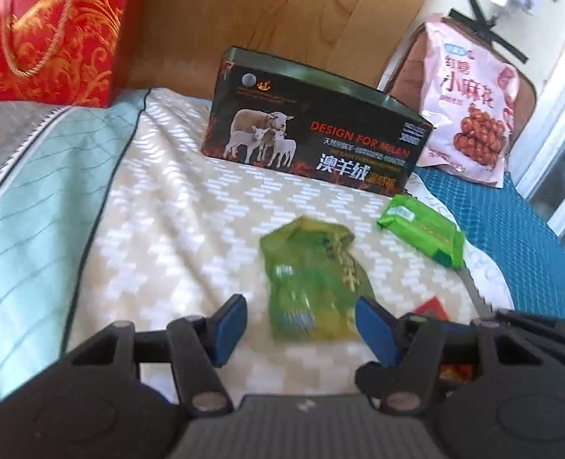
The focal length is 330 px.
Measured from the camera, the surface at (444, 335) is 85 mm away.
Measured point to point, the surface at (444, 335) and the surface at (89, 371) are 96 mm apart.
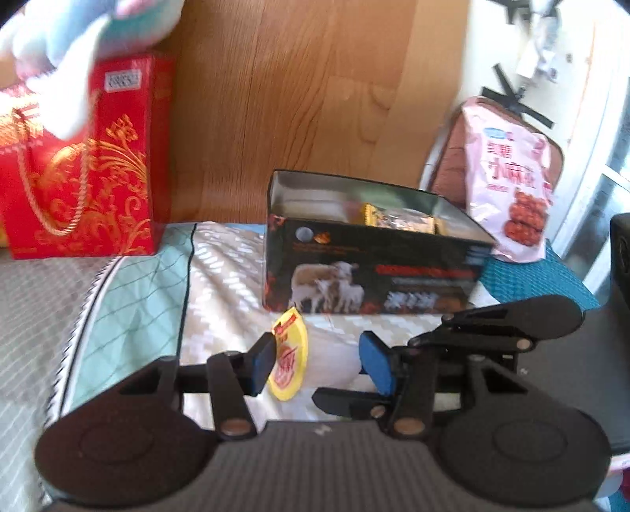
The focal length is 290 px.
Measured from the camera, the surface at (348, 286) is 231 mm away.
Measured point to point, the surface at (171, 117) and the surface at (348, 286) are 280 mm apart.
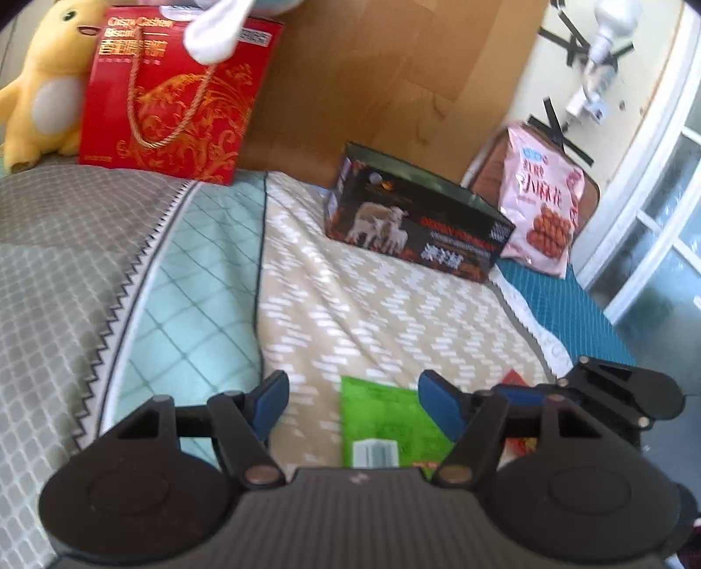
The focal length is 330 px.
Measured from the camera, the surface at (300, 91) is 376 mm away.
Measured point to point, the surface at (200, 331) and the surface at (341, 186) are 209 mm apart.
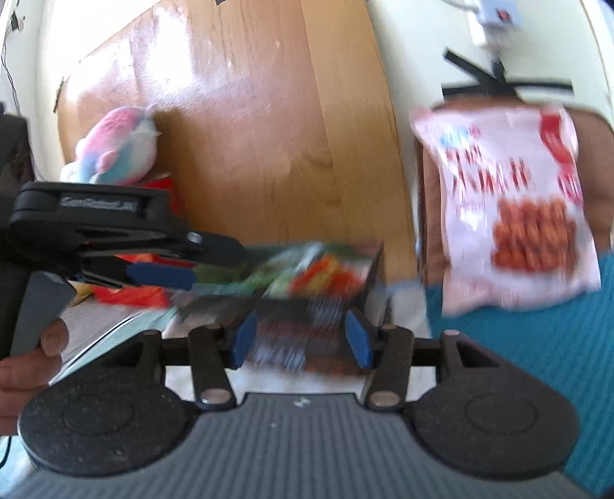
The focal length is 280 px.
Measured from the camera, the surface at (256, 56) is 335 mm away.
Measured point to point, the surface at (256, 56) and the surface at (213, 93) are 87 mm apart.
